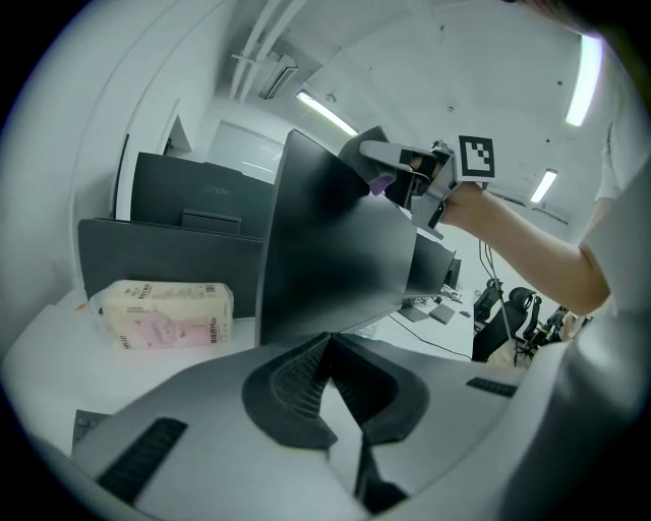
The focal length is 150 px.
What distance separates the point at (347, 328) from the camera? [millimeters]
317 mm

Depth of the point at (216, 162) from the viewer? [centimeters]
178.7 cm

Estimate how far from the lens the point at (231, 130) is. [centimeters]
172.3 cm

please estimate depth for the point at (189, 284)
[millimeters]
297 mm

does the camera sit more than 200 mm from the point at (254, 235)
Yes

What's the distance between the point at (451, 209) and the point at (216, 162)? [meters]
2.824 m

